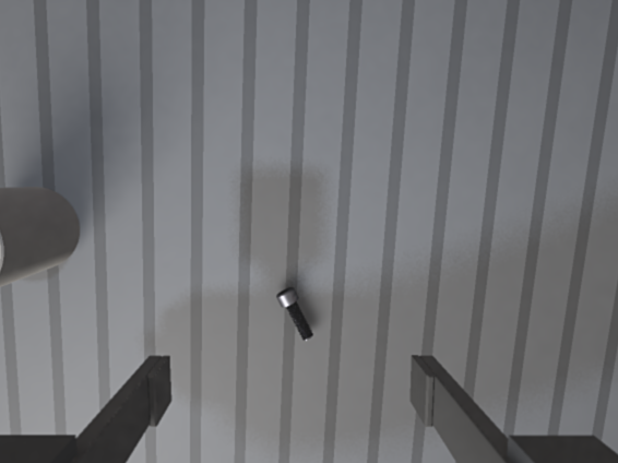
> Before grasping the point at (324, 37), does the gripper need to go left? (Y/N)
N
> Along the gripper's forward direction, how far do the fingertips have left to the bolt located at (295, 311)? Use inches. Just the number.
3.4
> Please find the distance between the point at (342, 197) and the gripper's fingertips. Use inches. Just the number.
4.2
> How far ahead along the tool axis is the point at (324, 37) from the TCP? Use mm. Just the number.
88
